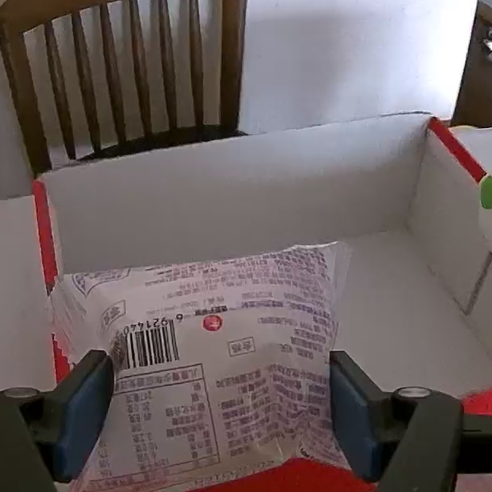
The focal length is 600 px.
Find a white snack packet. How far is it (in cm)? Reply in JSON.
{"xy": [215, 350], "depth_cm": 13.5}
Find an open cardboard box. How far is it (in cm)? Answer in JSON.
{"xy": [246, 184], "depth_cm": 39.5}
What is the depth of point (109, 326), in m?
0.143
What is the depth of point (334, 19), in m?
1.178
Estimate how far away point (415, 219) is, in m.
0.450
